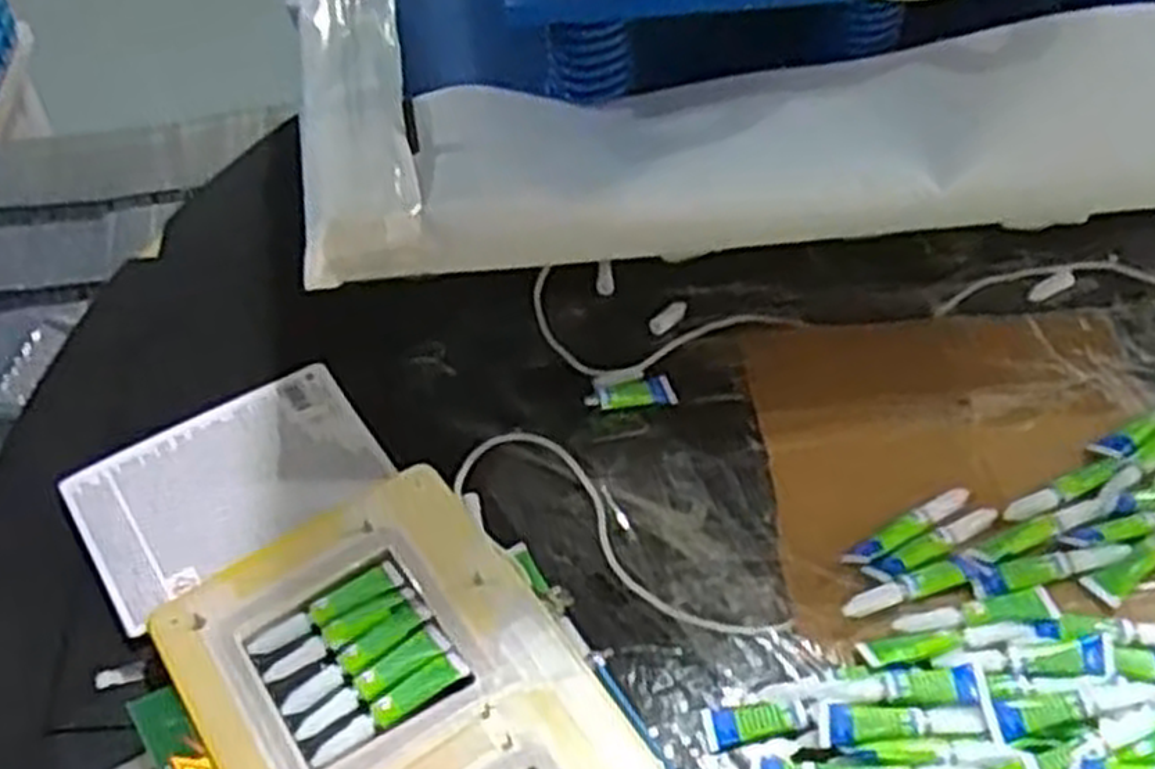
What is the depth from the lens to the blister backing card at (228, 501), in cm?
62.3
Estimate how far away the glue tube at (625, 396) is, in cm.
65.8
